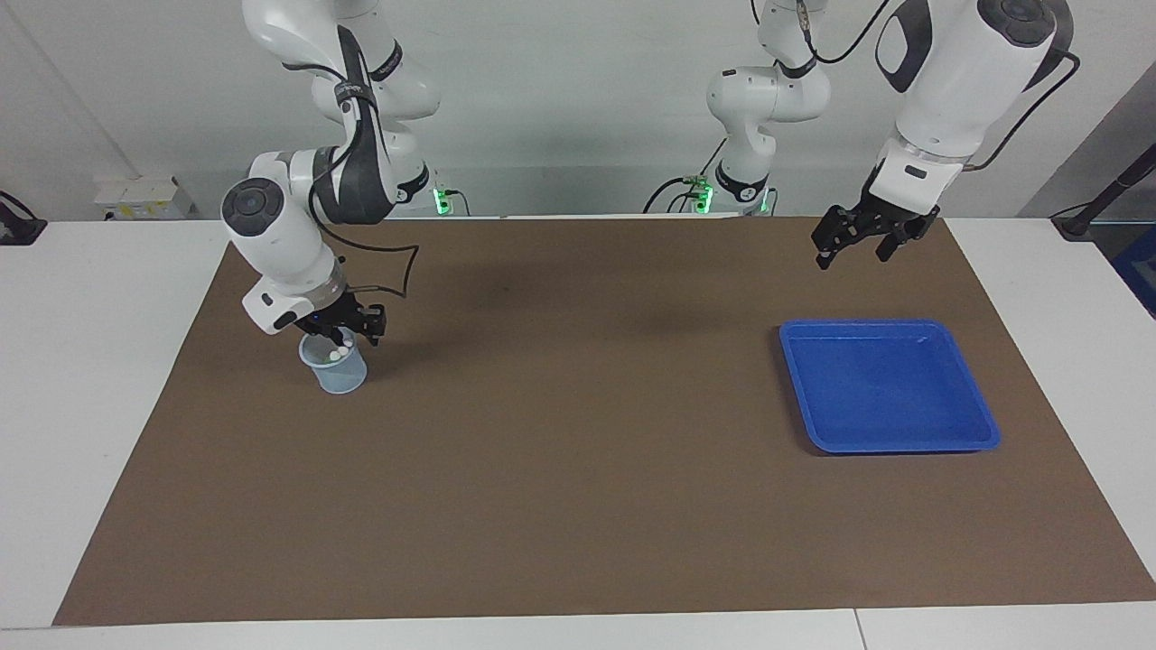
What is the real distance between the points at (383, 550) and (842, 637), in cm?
67.0
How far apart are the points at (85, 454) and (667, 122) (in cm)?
163.9
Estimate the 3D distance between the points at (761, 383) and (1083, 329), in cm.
68.5
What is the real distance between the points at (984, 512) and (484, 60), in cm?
156.6
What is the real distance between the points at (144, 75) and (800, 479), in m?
1.97
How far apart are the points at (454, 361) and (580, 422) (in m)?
0.26
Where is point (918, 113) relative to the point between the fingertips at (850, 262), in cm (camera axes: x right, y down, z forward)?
-3.0, -12.9, -20.4
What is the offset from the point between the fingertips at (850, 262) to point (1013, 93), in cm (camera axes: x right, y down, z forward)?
2.7, -12.8, -25.5
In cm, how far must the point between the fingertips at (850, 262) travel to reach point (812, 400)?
30.8
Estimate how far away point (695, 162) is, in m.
1.91
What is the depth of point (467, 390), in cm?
99.0
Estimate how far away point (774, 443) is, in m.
0.94
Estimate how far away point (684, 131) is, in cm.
180.9
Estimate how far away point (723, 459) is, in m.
0.92
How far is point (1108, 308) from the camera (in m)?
1.14
